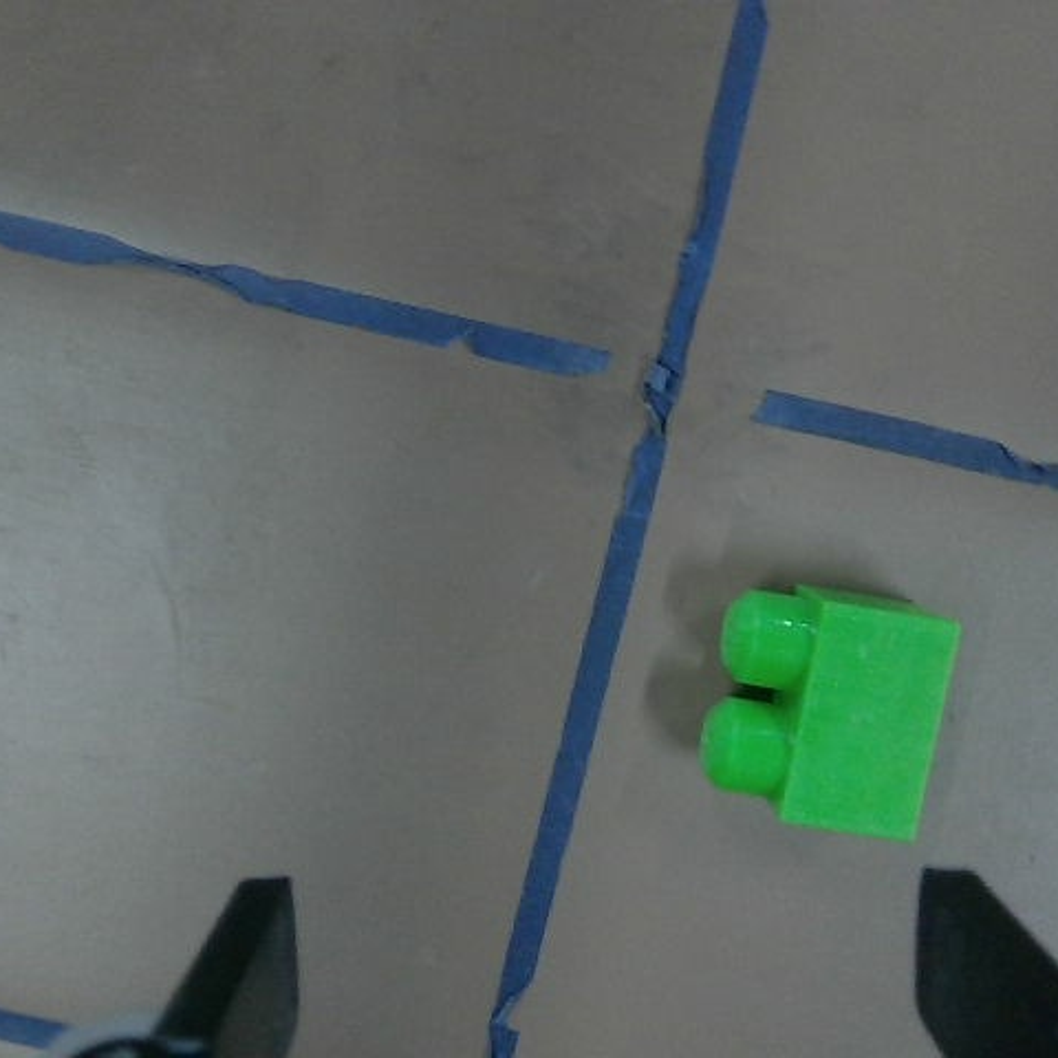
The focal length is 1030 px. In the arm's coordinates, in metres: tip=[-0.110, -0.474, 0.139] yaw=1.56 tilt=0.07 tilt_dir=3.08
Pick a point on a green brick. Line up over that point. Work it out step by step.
Green brick: pixel (856, 666)
Where the gripper would land: (564, 698)
Gap right in the image ≈ 0.077 m
Gap up in the image ≈ 0.014 m
Image right, in the arm's axes = (cos(yaw), sin(yaw)) = (cos(1.56), sin(1.56)) = (0.011, 1.000)
Image up, in the arm's axes = (-sin(yaw), cos(yaw)) = (-1.000, 0.011)
Move = gap right × image right + gap up × image up = 0.077 × (0.011, 1.000) + 0.014 × (-1.000, 0.011) = (-0.013, 0.077) m
Target = tip + move = (-0.110, -0.474) + (-0.013, 0.077) = (-0.123, -0.397) m
Length of the move = √((-0.013)² + 0.077²) = 0.078 m
Already lined up (within 0.02 m)? 0.078 ≥ 0.02, so no
